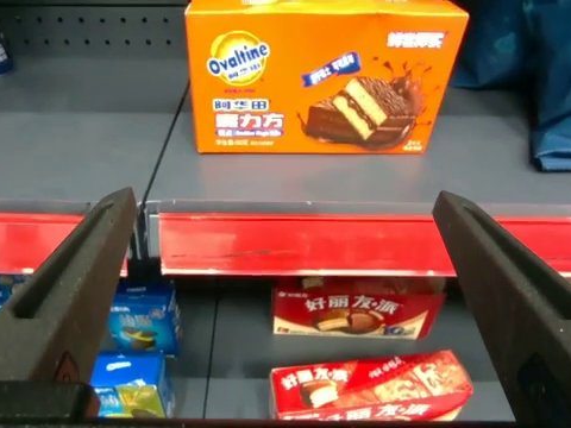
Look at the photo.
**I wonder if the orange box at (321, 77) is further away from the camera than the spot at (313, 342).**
No.

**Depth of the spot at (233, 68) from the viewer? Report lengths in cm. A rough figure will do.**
About 26 cm.

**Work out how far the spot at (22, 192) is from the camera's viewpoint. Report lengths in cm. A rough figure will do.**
About 26 cm.

